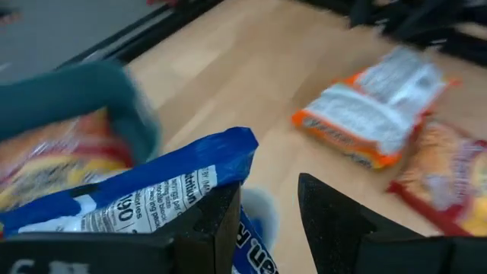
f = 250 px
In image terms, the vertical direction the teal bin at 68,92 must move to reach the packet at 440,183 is down.
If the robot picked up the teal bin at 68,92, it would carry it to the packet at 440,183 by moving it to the right in the frame.
